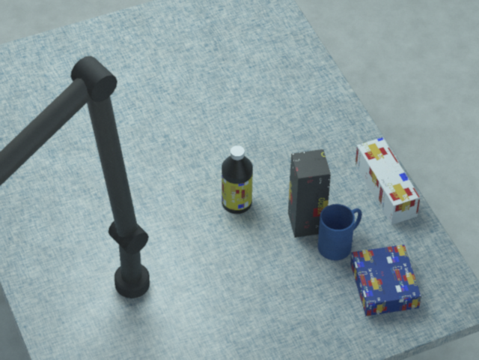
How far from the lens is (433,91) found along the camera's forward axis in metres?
4.532

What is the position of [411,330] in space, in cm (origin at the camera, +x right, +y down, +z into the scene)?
(36.4, 31.8, 311.2)

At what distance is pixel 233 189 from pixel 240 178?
4.0cm

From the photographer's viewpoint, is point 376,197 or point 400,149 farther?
point 400,149

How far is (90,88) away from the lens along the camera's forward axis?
8.557 feet

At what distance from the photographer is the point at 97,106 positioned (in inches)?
105.10

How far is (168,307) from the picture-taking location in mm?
3144

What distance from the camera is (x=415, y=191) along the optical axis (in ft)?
10.715

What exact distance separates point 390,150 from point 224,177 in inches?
15.66

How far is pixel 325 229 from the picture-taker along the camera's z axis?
3.162 metres

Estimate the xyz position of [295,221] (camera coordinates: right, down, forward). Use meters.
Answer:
(0.123, 0.091, 3.224)

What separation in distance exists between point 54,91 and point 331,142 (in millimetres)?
684

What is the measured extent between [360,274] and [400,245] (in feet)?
0.391

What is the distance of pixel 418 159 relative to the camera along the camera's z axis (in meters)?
4.353

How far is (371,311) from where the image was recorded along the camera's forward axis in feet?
10.245

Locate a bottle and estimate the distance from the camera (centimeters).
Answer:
(236, 181), 322.1 centimeters

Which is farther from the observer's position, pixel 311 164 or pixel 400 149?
pixel 400 149

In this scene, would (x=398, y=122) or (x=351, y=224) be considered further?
(x=398, y=122)

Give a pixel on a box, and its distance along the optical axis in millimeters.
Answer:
[307, 191], 3149 millimeters
